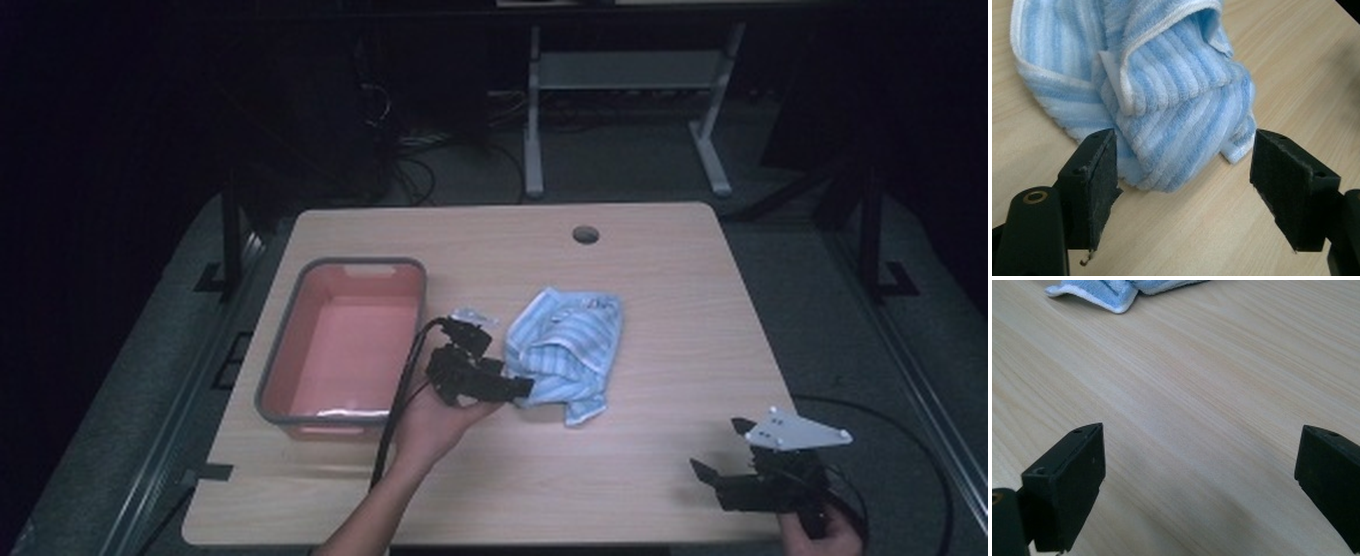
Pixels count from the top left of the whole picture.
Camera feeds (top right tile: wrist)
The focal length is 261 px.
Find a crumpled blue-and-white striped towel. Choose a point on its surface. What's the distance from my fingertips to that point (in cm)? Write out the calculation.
Where the fingertips would meet: at (1184, 149), depth ≈ 11.4 cm
Crumpled blue-and-white striped towel: at (1160, 89), depth ≈ 13.3 cm
Ahead = object depth − fingertip depth = 13.3 − 11.4 = 1.9 cm
Right of the fingertips ≈ -1.1 cm
Down from the fingertips ≈ -2.9 cm
Total distance = √(ahead² + right² + down²) = √(1.9² + (-1.1)² + (-2.9)²) = 3.6 cm
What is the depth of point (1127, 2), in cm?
16.1
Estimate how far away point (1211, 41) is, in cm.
15.2
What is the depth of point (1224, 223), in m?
0.180
